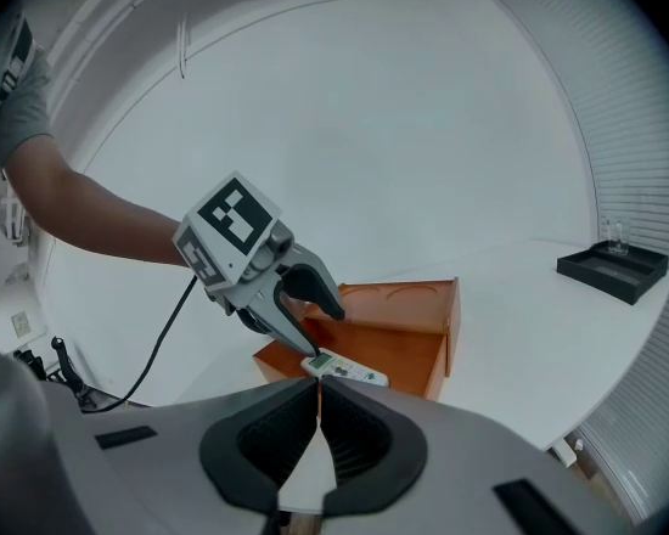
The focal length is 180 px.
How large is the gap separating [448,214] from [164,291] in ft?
4.213

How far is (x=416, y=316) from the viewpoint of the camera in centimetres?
21.9

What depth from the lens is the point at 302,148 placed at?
589 mm

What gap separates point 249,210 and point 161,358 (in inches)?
52.94

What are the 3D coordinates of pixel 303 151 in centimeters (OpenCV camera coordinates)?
(-10.2, -41.0, 59.0)

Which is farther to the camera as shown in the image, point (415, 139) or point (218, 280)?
point (415, 139)

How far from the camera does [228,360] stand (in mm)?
340

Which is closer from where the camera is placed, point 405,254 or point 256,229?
point 256,229

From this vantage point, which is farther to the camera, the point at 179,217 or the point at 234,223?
the point at 179,217

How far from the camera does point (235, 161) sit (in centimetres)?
59.9

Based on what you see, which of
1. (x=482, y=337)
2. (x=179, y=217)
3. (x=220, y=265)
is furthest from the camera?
(x=179, y=217)

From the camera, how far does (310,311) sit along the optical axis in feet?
1.074

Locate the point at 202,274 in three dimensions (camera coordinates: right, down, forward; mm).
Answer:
(-121, 4, 144)

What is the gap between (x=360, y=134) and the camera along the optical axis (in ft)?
1.876

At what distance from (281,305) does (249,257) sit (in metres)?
0.064

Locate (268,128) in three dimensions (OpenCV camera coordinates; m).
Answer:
(-0.233, -0.523, 0.576)

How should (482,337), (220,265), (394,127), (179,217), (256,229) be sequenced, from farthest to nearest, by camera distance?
1. (179,217)
2. (394,127)
3. (482,337)
4. (256,229)
5. (220,265)

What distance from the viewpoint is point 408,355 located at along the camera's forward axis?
0.231 metres

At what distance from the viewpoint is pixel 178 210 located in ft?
2.078

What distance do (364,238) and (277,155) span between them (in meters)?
0.431

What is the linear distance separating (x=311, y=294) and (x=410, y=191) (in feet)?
1.804

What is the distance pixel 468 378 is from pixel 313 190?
0.638 m

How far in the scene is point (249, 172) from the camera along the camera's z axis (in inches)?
23.84
